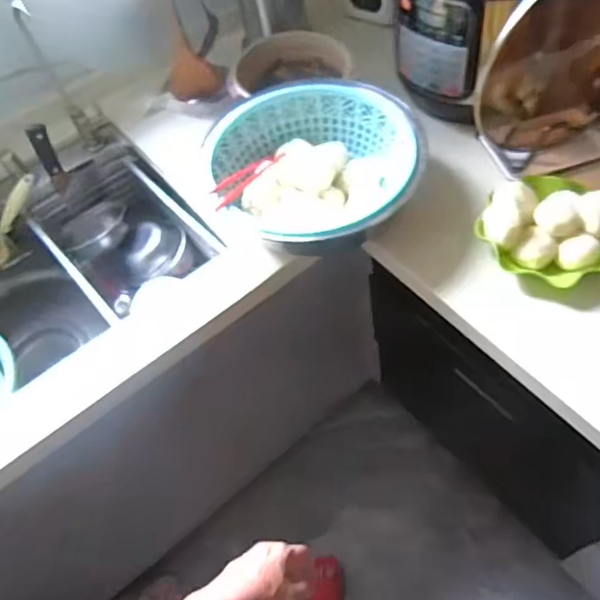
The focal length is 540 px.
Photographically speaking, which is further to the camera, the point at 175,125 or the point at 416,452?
the point at 416,452

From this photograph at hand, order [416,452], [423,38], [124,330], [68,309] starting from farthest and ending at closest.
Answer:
[416,452] > [68,309] > [124,330] > [423,38]

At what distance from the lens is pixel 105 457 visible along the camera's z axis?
1.130 m

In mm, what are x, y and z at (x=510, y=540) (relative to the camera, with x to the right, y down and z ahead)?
(537, 610, 1276)

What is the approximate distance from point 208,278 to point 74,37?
0.467 m

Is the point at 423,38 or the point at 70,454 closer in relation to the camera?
the point at 423,38

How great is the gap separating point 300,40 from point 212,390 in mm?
809

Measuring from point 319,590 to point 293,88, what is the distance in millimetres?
1140

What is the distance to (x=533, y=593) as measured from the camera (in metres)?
1.212

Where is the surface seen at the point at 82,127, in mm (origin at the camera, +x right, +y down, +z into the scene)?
(-399, -322, 1101)

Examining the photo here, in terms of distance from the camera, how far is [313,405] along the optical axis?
1.459 m

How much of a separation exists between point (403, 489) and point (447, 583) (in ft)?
0.815

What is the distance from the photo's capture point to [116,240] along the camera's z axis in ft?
3.490

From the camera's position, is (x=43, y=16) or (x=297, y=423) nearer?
(x=43, y=16)

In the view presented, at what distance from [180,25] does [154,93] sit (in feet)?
0.451

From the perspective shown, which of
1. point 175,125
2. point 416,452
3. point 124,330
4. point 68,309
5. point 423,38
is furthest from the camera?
point 416,452

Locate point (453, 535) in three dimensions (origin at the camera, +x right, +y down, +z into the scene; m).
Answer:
(0.405, 0.615, 1.332)

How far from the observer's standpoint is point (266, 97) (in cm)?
93.7

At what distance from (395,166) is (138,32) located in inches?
20.24

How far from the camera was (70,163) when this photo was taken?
3.645 feet

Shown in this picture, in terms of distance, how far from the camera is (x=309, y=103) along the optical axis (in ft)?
3.052

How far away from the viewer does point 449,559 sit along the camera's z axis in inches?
51.57

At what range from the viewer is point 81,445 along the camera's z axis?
107.4 centimetres
